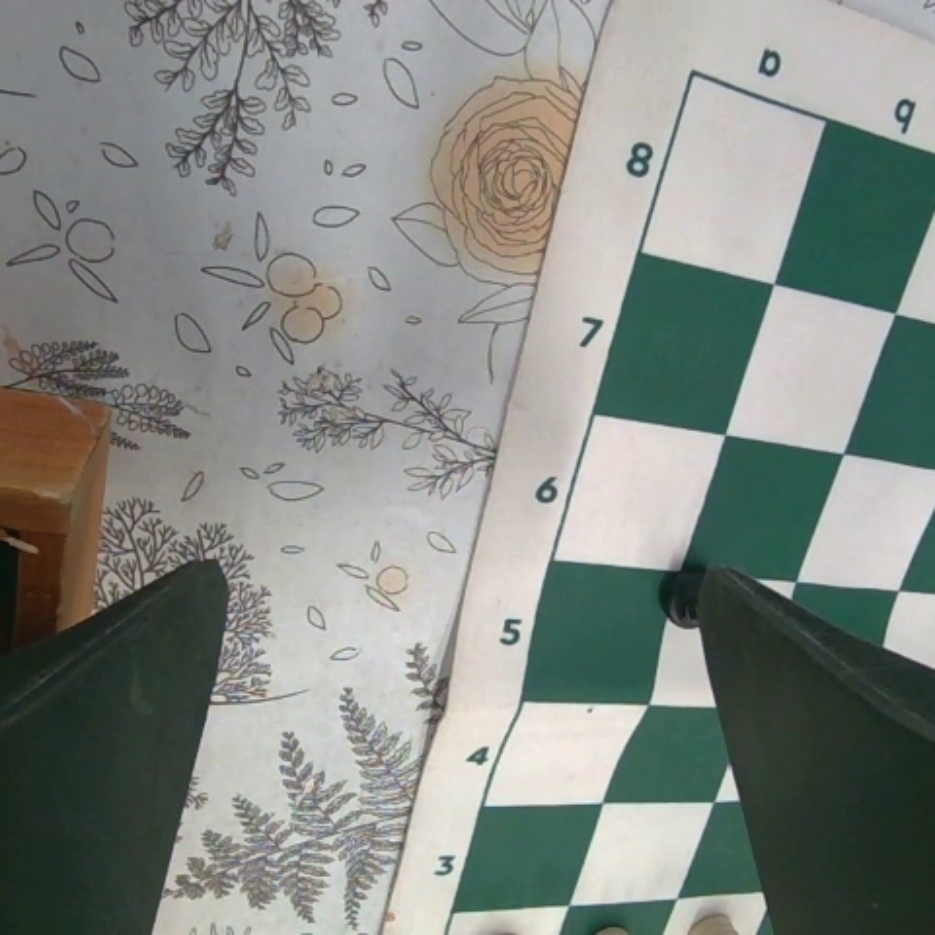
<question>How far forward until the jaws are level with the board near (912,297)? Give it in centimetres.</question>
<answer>About 8.4 cm, forward only.</answer>
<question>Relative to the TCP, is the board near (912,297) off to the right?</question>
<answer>Yes.</answer>
